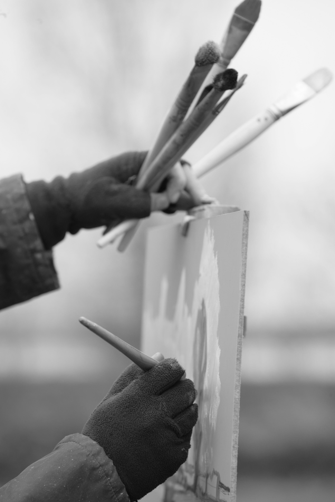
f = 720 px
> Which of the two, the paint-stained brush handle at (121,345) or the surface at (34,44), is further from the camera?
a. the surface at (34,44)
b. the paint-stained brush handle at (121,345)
a
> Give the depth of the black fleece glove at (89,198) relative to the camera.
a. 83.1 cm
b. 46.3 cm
a
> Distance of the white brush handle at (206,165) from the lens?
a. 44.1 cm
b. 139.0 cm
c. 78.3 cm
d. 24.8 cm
c
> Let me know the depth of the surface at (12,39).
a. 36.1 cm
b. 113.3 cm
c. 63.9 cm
b
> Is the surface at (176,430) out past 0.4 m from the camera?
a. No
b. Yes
b
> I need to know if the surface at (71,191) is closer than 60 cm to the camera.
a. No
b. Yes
a
